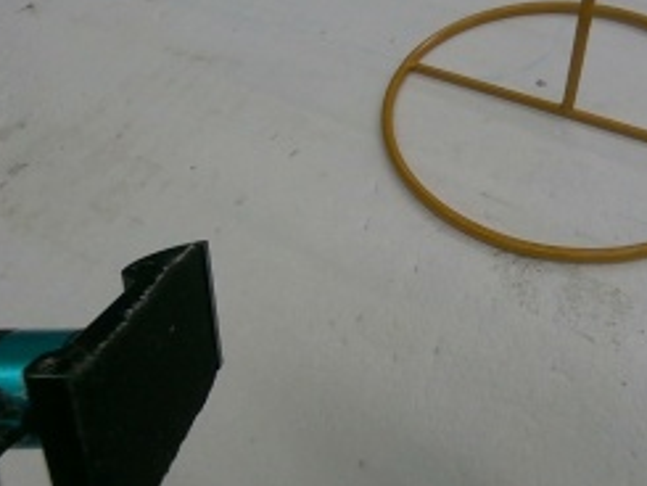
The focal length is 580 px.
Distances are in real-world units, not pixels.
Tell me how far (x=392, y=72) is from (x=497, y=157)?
7.4 centimetres

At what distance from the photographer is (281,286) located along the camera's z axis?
21.1cm

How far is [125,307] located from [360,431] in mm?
114

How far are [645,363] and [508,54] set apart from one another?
0.162 meters

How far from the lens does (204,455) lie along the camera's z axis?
7.07 inches

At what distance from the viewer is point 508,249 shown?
0.201 meters

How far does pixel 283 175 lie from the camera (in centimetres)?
24.4

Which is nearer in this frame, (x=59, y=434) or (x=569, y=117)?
(x=59, y=434)

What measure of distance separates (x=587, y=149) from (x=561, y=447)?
0.406 feet

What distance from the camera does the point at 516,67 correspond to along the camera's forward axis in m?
0.260

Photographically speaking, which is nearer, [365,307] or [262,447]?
[262,447]

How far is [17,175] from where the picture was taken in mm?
272

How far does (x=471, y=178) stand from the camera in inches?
8.89

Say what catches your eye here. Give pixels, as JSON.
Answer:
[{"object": "wire stand", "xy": [574, 128]}]

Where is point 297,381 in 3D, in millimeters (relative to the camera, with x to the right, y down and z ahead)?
(-8, 45, 188)

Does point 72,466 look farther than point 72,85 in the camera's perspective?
No

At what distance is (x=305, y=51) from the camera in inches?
11.56

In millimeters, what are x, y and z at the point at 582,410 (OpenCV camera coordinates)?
(78, 51, 165)
